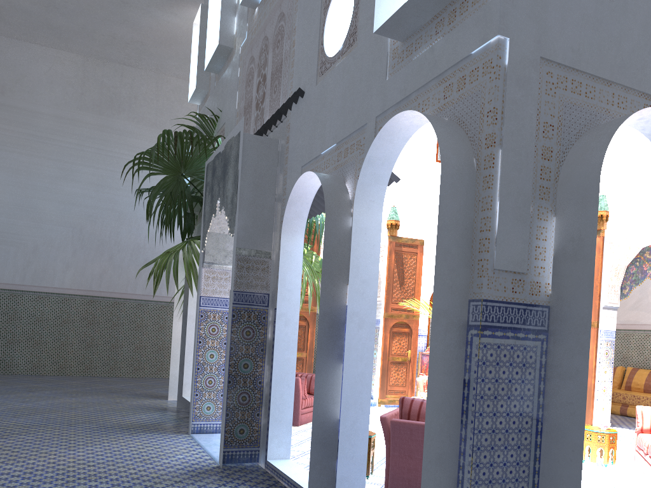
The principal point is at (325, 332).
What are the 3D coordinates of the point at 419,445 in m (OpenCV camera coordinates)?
(0.57, 0.69, 3.37)

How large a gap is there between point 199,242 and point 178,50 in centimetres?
466

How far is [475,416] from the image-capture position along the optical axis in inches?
73.7

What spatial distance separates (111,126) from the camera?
9196 mm

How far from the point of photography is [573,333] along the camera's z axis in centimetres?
190

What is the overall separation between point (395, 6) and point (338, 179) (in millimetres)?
833

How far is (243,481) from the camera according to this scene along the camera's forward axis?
3.47 m

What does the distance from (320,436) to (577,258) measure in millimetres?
1463

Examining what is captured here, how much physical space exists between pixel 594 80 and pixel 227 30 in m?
4.35

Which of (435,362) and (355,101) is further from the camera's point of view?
(355,101)

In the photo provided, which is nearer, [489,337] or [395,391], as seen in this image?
[489,337]

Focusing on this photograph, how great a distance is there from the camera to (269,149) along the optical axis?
3.93 m

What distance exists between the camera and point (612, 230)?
6742 mm

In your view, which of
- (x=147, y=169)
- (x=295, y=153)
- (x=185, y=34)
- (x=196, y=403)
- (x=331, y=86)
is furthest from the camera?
(x=185, y=34)

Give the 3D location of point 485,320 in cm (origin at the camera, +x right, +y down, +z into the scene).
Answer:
(54, -4, 188)

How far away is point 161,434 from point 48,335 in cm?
517

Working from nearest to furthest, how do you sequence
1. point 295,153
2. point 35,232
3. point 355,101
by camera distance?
1. point 355,101
2. point 295,153
3. point 35,232

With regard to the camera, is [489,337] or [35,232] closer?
[489,337]

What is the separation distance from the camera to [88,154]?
29.7ft

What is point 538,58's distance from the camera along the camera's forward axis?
1940 mm

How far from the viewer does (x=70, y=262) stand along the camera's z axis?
9001mm

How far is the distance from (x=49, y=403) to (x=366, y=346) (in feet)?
15.8

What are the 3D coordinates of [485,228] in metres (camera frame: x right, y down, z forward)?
(0.54, -0.35, 1.88)
